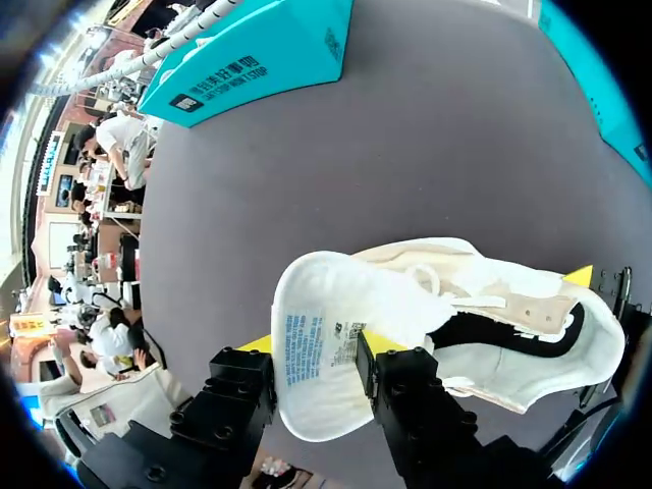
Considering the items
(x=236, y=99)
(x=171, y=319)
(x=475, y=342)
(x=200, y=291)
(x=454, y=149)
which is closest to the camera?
(x=475, y=342)

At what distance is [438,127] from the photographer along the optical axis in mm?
172

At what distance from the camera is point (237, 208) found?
0.277 metres

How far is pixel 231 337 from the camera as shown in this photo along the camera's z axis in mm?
290

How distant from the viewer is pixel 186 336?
353 millimetres

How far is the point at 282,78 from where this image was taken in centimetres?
21.6

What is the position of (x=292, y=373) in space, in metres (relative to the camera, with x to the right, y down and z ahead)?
(-0.016, 0.063, 0.096)

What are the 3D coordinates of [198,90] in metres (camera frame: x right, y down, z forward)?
(-0.193, -0.244, 0.219)

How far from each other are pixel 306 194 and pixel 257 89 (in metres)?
0.187

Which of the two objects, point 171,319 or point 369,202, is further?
point 171,319

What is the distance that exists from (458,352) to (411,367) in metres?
0.113

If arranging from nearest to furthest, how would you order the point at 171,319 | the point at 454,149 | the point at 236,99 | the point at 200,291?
the point at 454,149, the point at 236,99, the point at 200,291, the point at 171,319

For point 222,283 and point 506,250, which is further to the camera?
point 222,283

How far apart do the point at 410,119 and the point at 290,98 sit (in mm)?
166

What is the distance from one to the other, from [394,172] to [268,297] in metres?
0.204

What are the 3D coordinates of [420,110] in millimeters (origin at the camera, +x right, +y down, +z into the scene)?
(103, -148, 179)

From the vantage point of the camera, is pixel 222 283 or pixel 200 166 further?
pixel 200 166

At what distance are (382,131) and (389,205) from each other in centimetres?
8.1

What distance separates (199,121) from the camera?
327 millimetres

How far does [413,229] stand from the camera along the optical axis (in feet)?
0.618

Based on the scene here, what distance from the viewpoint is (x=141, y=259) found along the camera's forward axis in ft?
1.532

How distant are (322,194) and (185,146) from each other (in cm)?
36.2

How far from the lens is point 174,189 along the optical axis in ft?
1.198
